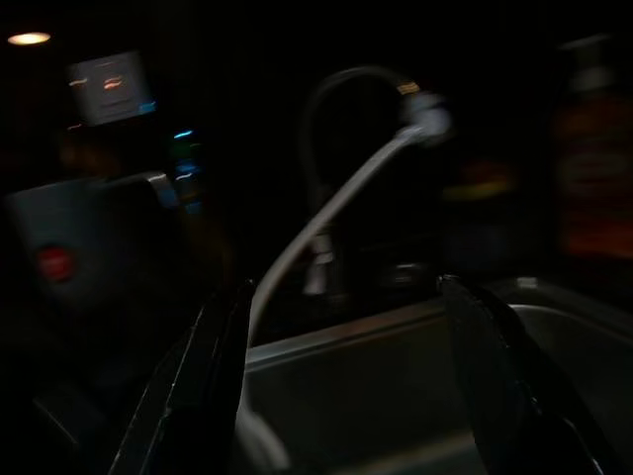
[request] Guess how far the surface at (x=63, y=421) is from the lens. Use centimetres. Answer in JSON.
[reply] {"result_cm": 41.4}
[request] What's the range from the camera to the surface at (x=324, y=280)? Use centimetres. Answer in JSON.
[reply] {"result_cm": 53.2}
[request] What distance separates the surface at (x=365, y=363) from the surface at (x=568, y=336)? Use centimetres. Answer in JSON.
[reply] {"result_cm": 23.2}
